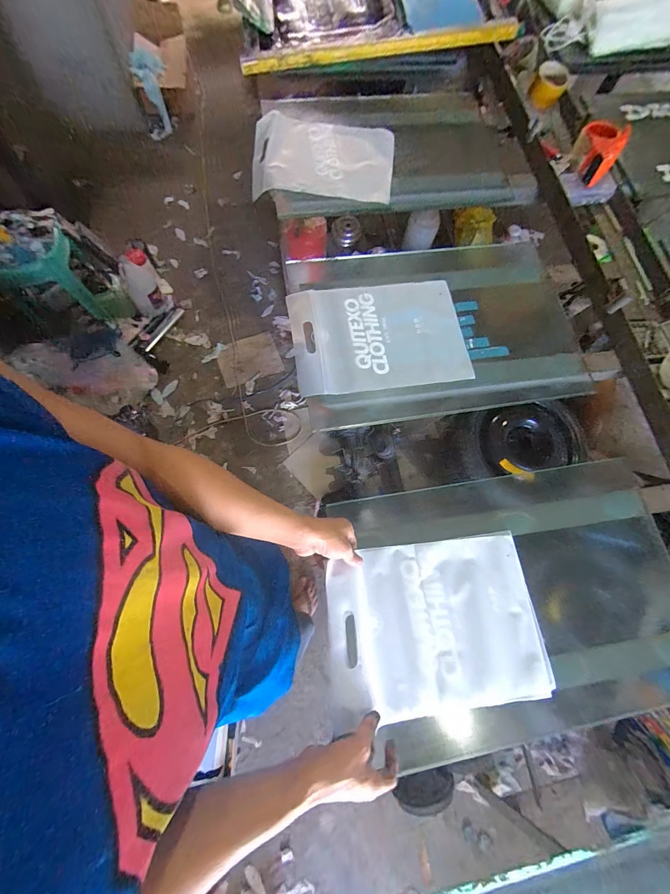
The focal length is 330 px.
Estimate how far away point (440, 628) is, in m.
0.498
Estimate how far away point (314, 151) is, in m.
0.835
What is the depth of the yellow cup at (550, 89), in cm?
90.1
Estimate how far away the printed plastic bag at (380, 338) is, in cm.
69.7
